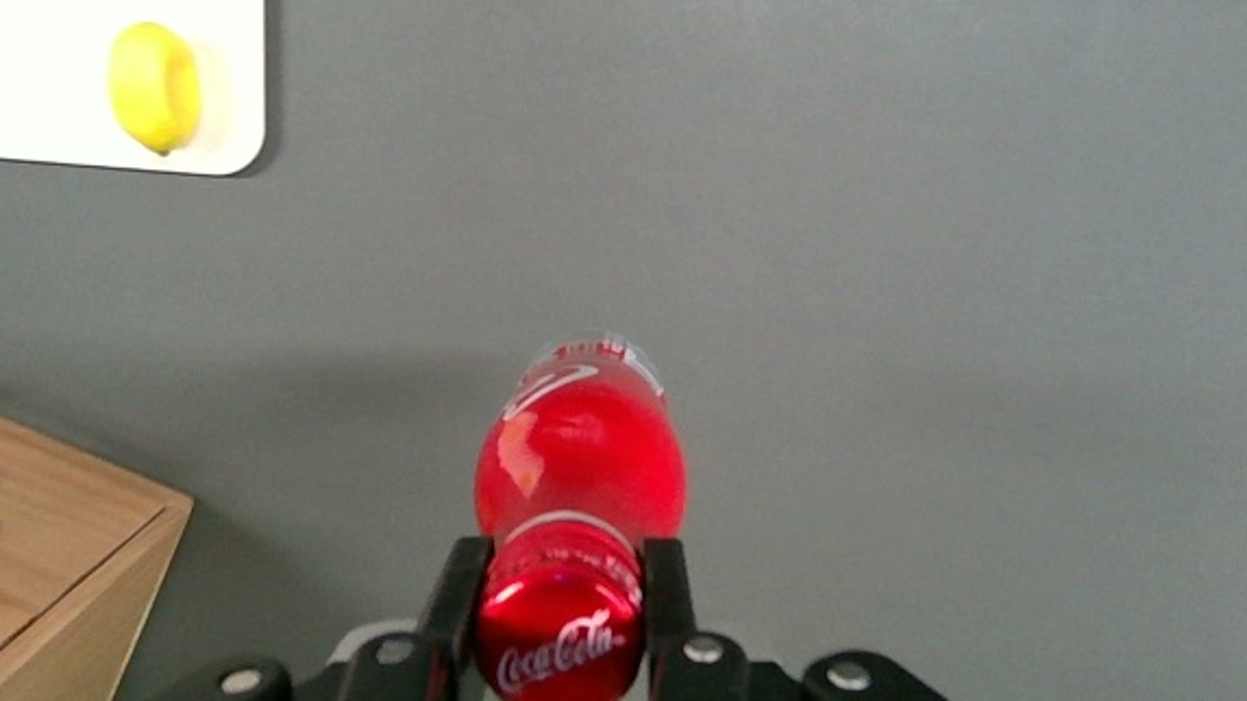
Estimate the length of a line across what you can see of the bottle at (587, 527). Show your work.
Physical size ≈ 4.2 cm
Opposite edges: (479, 527), (677, 527)
Apparent size = 677 − 479 = 198 px
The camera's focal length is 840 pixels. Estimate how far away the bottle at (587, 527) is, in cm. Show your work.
Distance = focal length × physical size ÷ apparent size = 840 × 4.2 ÷ 198 = 17.8 cm
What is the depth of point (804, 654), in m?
0.703
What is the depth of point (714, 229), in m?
0.621
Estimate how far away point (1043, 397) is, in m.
0.660
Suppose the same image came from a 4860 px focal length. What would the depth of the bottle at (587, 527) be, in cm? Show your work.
Distance = focal length × physical size ÷ apparent size = 4860 × 4.2 ÷ 198 = 103.1 cm
